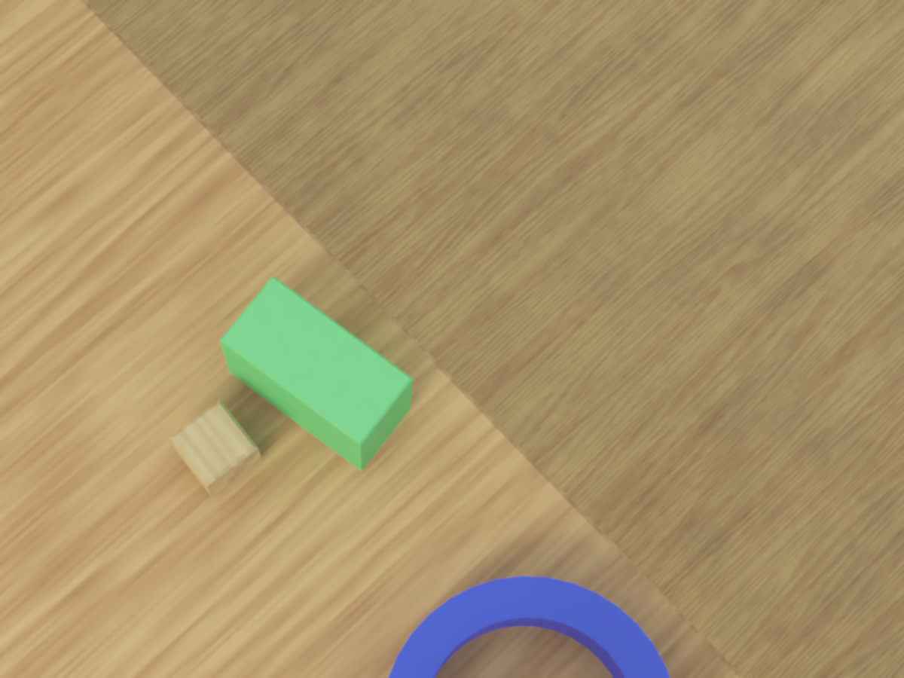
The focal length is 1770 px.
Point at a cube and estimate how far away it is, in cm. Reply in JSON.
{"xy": [215, 448], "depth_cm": 64.8}
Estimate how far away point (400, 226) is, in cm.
136.6
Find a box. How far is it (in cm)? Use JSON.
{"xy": [317, 373], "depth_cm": 63.4}
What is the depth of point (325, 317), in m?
0.640
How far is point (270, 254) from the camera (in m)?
0.694
